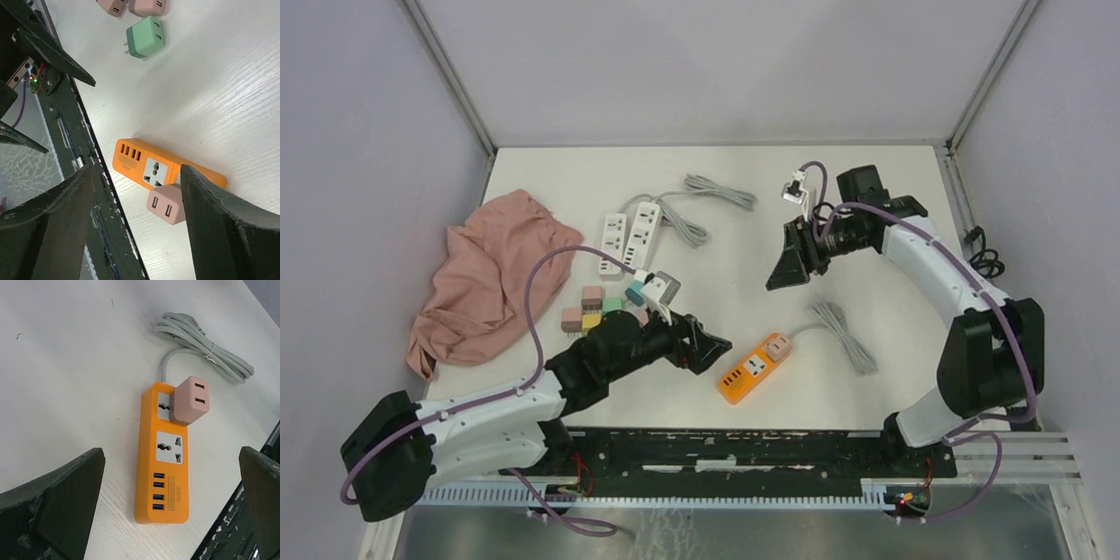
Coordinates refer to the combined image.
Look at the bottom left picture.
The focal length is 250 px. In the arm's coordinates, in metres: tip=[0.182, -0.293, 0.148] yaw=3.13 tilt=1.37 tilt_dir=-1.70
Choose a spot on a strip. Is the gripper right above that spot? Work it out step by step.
Strip: at (163, 455)
Going straight down, the gripper lands at: (106, 490)
Gap right in the picture ~ 0.049 m
Gap up in the picture ~ 0.037 m
Picture right, in the arm's axes = (cos(yaw), sin(yaw)) = (cos(3.13), sin(3.13)) = (-1.000, 0.012)
Picture up, in the arm's axes = (-sin(yaw), cos(yaw)) = (-0.012, -1.000)
Move = gap right * picture right + gap up * picture up = 0.049 * (-1.000, 0.012) + 0.037 * (-0.012, -1.000) = (-0.049, -0.036) m
New position = tip + move = (0.182, -0.293) + (-0.049, -0.036) = (0.133, -0.329) m
Distance to move = sqrt((-0.049)**2 + (-0.036)**2) = 0.061 m
Lined up (within 0.02 m)? 0.061 >= 0.02, so no
